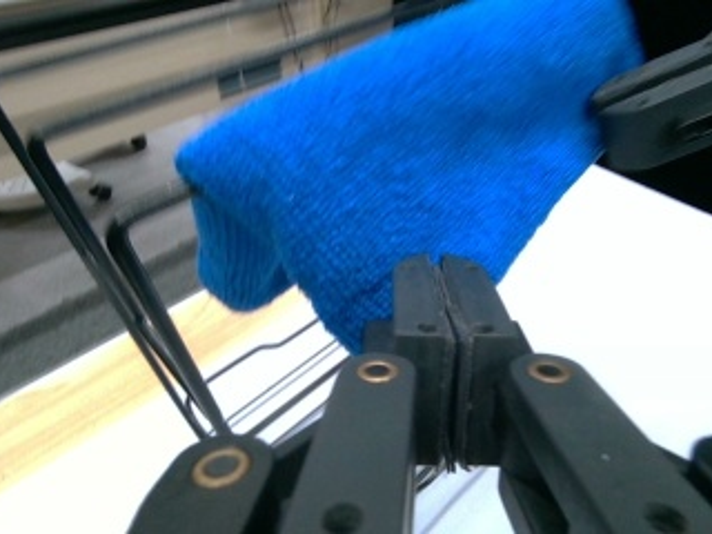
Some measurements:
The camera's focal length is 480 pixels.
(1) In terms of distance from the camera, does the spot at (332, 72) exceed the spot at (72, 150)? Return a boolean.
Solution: false
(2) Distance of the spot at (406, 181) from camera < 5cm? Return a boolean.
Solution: false
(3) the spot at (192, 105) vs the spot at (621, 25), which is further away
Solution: the spot at (192, 105)
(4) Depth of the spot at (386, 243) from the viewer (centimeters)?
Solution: 12.3cm
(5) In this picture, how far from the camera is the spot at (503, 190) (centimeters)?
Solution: 14.3cm
